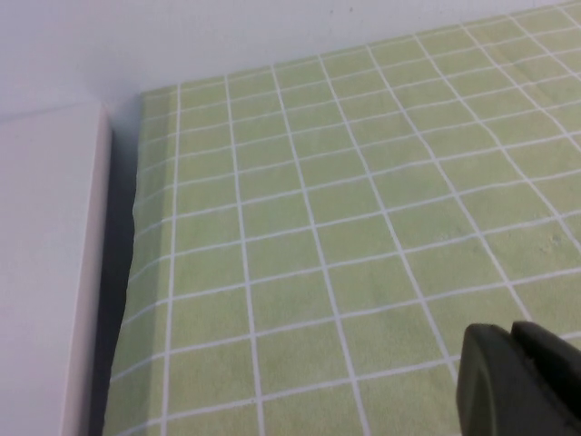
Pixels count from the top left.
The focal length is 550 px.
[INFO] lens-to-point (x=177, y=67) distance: 22.1 inches
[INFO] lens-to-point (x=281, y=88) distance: 20.9 inches
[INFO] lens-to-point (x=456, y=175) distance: 15.5 inches
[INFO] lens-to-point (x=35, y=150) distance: 20.5 inches
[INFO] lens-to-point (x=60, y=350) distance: 13.4 inches
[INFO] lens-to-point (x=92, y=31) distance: 20.6 inches
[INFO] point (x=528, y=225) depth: 13.6 inches
